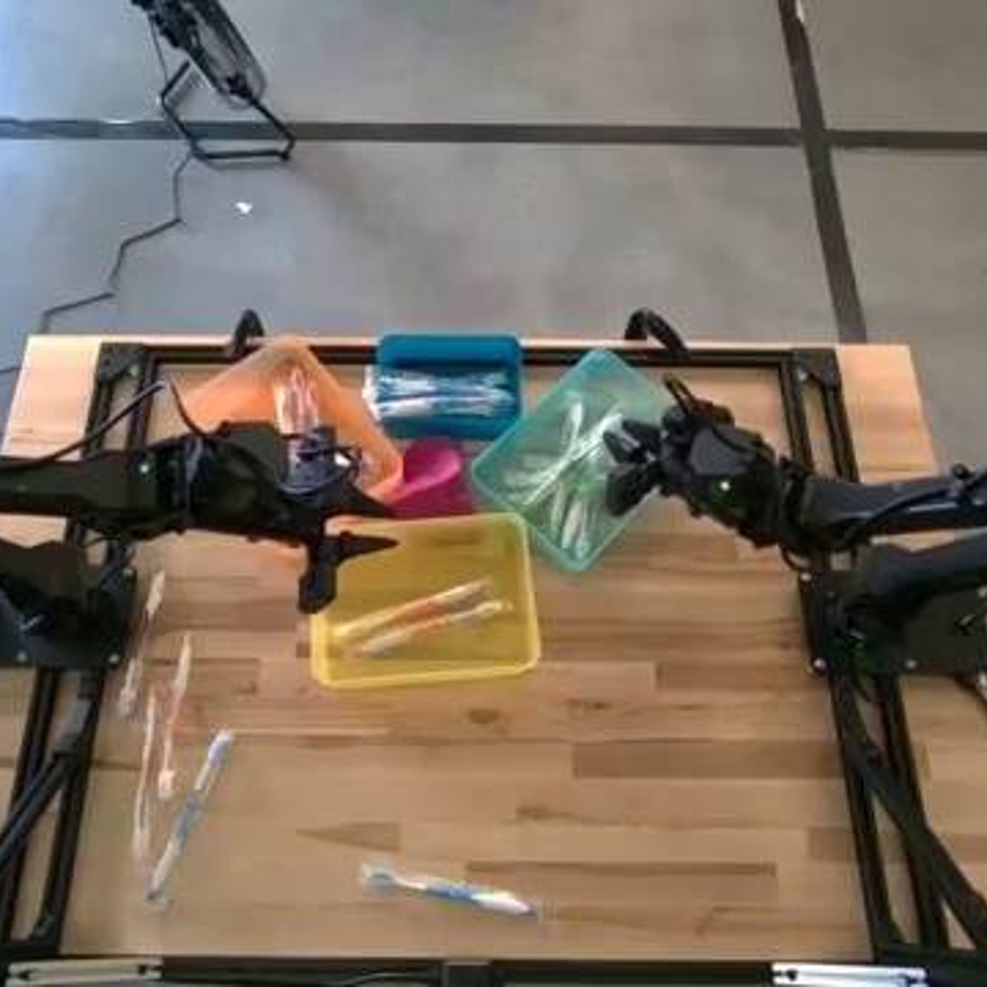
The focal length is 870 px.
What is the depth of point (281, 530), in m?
0.816
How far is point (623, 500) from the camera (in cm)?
91.9
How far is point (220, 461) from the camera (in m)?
0.719
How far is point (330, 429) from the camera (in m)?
0.863
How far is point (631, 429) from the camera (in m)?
1.020
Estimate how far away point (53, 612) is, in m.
0.909
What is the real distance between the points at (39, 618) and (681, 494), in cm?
68.9
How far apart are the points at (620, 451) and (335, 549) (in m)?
0.355
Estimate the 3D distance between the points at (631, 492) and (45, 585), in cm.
61.3
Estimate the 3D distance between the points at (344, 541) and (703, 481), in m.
0.377
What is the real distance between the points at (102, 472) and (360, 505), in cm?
25.0
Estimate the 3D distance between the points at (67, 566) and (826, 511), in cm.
76.6
